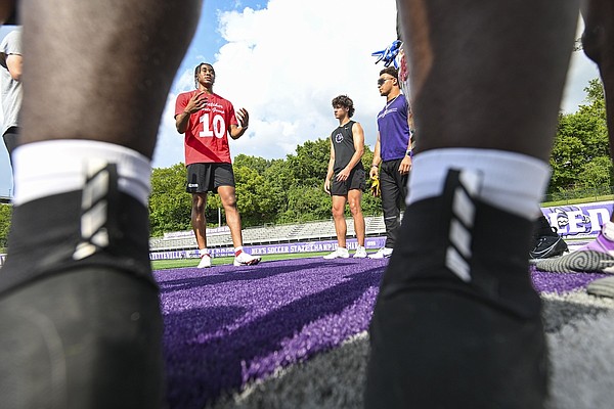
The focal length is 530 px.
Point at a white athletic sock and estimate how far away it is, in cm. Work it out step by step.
Location: (496, 172)
Endpoints: (411, 168), (546, 184)
Size in pixels = sqrt((546 - 411)^2 + (184 - 168)^2) = 136 px
Real size ≈ 8.9 cm
Distance from the camera = focal length * real size / size in pixels = 530 * 8.9 / 136 = 34.7 cm
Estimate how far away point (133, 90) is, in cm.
35.0
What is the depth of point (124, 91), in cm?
34.6
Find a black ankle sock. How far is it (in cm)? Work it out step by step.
Location: (482, 261)
Endpoints: (400, 236), (527, 271)
Size in pixels = sqrt((527 - 400)^2 + (271 - 236)^2) = 132 px
Real size ≈ 8.4 cm
Distance from the camera = focal length * real size / size in pixels = 530 * 8.4 / 132 = 33.7 cm
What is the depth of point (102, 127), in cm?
34.0
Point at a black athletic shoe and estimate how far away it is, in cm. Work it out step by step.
Location: (546, 240)
Endpoints: (539, 217), (551, 257)
Size in pixels = sqrt((551 - 539)^2 + (257 - 217)^2) = 42 px
Real size ≈ 11.6 cm
Distance from the camera = focal length * real size / size in pixels = 530 * 11.6 / 42 = 146.4 cm
